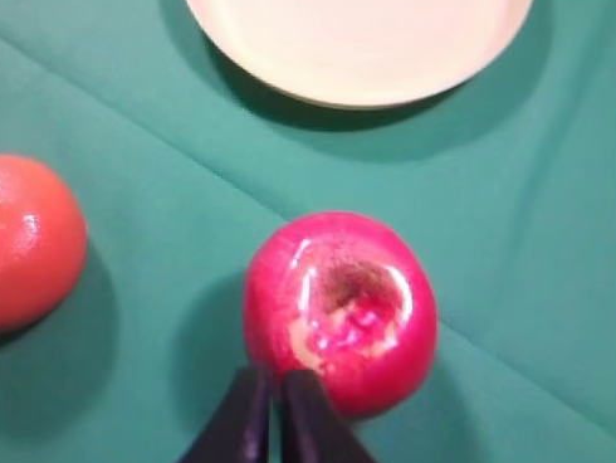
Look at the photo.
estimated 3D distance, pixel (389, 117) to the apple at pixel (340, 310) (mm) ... 134
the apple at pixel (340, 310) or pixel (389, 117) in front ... apple at pixel (340, 310)
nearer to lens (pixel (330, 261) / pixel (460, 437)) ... pixel (330, 261)
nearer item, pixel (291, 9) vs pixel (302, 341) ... pixel (302, 341)
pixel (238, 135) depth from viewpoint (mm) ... 314
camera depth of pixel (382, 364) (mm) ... 214
